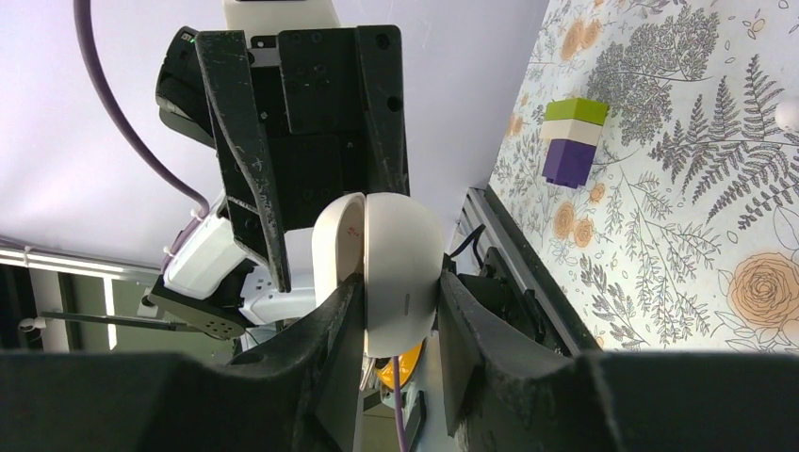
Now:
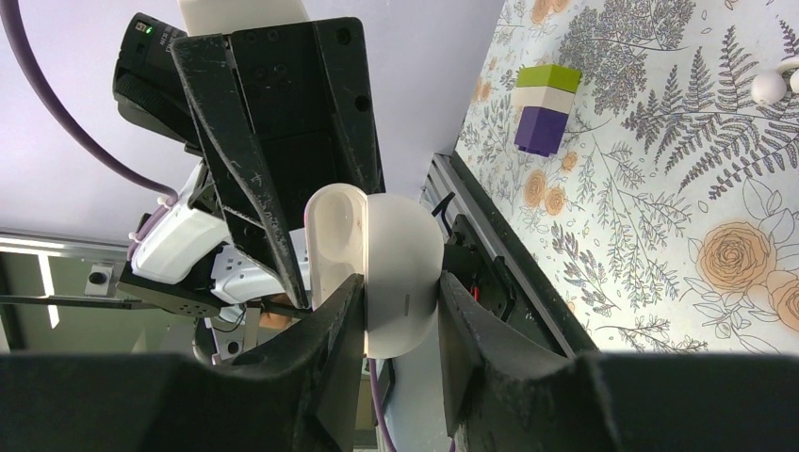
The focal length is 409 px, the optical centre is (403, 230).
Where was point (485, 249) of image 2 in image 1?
[515, 282]
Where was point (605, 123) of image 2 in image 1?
[632, 154]
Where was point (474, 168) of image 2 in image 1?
[506, 201]
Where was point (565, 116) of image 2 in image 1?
[593, 148]
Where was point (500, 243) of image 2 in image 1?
[531, 277]
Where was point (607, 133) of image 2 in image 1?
[634, 163]
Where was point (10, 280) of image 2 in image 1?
[78, 300]
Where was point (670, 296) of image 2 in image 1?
[701, 331]
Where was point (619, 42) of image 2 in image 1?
[645, 75]
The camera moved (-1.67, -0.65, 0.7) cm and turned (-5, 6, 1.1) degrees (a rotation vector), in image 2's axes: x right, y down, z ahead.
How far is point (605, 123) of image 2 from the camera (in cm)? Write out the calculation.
Same point in image 1: (632, 154)
Lens distortion: small
With the camera's turn undone = (632, 154) rotated by (5, -6, -1.1) degrees = (581, 117)
Parallax in x = 581 − 605 = -24 px
Pixels from centre = 581 − 403 = 178 px
Depth = (focal length × move right − pixels from centre × move ahead) / parallax = (409 × (-1.67) − 178 × 0.7) / (-24) = (-683.03 − 124.6) / (-24) = -807.63 / (-24) = 33.7 cm
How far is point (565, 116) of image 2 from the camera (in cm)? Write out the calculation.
Same point in image 1: (593, 148)
Lens distortion: small
With the camera's turn undone = (593, 148) rotated by (5, -6, -1.1) degrees = (545, 111)
Parallax in x = 545 − 565 = -20 px
Pixels from centre = 545 − 403 = 142 px
Depth = (focal length × move right − pixels from centre × move ahead) / parallax = (409 × (-1.67) − 142 × 0.7) / (-20) = (-683.03 − 99.4) / (-20) = -782.43 / (-20) = 39.1 cm
